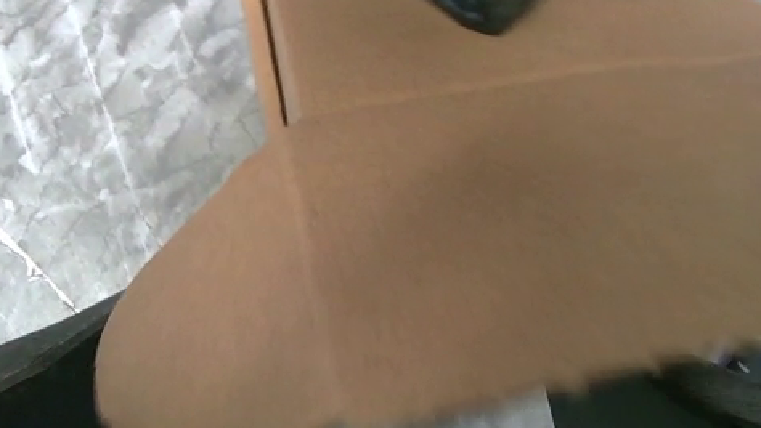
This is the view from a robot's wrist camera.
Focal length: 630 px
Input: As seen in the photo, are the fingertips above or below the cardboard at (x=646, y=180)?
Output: below
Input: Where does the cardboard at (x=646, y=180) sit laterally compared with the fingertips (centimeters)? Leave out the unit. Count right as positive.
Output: 4.3
